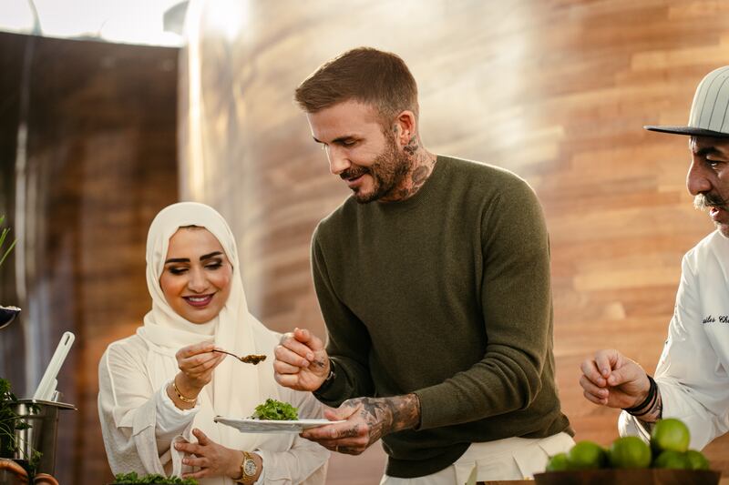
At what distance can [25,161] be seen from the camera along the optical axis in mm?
9078

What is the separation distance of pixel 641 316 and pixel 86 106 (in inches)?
246

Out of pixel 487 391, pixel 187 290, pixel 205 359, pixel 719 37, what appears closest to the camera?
pixel 487 391

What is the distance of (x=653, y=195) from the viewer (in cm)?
433

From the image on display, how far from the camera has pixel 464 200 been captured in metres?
2.64

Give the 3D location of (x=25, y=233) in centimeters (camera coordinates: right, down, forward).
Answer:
(-312, -8, 903)

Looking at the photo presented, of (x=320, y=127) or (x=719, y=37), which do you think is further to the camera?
(x=719, y=37)

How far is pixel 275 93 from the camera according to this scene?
5.82 metres

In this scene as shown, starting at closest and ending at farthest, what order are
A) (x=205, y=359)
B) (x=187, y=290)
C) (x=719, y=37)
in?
(x=205, y=359), (x=187, y=290), (x=719, y=37)

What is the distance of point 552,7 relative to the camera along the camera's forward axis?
4535mm

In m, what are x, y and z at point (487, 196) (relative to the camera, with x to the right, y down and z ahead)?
(0.32, -0.12, 2.60)

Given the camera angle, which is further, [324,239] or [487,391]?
[324,239]

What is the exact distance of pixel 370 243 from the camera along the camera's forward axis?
273 centimetres

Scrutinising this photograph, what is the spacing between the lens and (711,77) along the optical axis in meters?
2.65

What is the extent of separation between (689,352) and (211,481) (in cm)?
144

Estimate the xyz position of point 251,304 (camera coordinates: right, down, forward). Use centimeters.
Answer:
(-70, 39, 611)

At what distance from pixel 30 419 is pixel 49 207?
6.73m

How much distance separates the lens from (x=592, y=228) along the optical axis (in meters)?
4.41

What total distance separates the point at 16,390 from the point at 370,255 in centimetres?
715

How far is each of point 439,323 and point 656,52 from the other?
2352 mm

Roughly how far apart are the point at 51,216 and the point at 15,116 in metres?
1.01

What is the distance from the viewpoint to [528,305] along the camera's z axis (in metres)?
2.47

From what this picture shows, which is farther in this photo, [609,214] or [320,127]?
[609,214]
